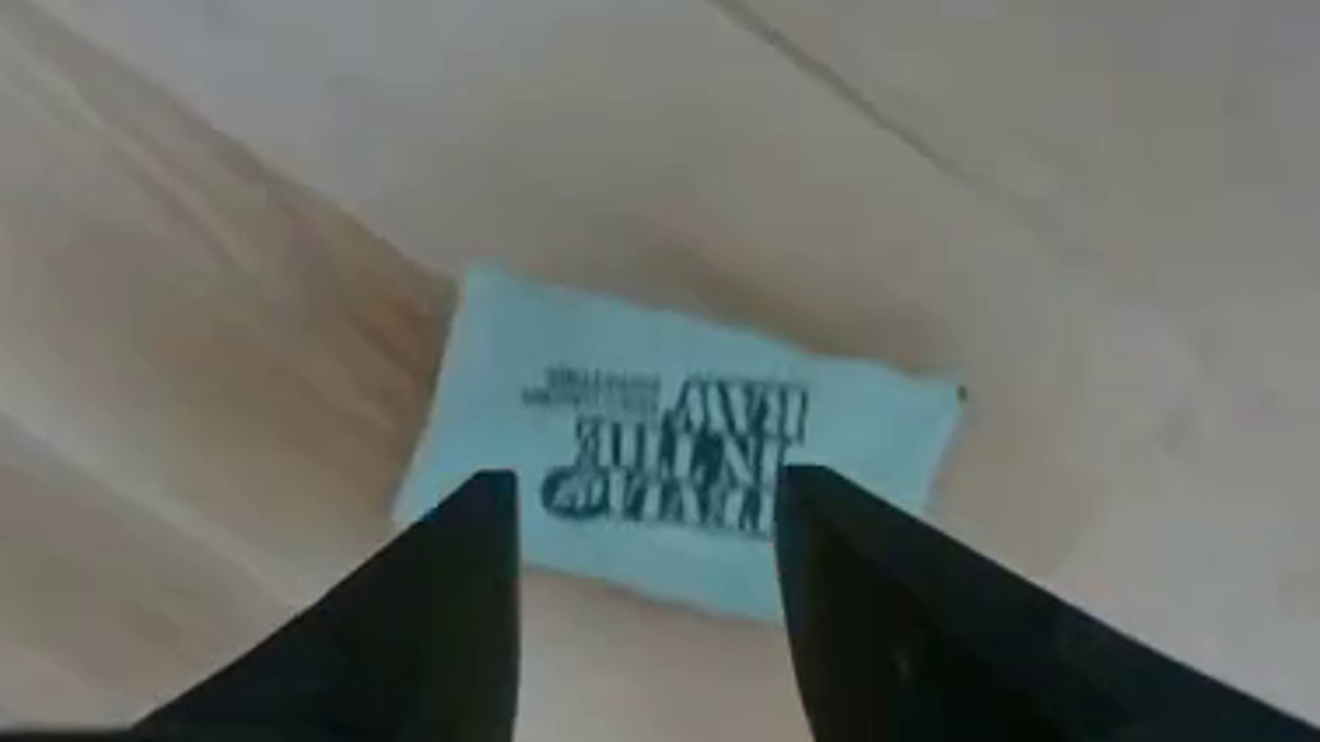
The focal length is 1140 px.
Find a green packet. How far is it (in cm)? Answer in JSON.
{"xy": [645, 411], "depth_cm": 13.2}
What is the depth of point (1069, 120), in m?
0.13
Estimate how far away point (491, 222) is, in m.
0.13
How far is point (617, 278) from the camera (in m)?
0.13
